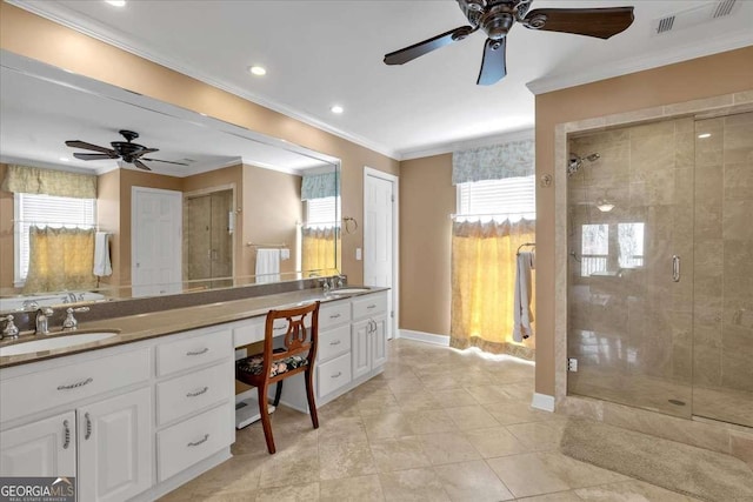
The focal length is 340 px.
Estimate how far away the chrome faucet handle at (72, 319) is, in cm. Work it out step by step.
Opposite edges: (63, 329), (89, 306)
Real size ≈ 17.6 cm
Size in pixels = √((89 - 63)² + (329 - 306)²) = 35 px
Distance from the camera = focal length · real size / size in pixels = 340 · 17.6 / 35 = 171.0 cm
